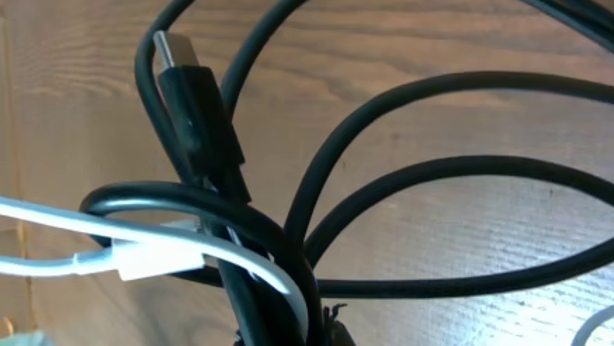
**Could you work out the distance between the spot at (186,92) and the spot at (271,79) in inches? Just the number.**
8.3

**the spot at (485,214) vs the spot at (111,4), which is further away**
spot at (111,4)

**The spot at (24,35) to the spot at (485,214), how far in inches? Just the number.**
28.6

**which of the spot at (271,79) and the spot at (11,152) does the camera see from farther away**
spot at (11,152)

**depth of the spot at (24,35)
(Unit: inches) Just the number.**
26.6

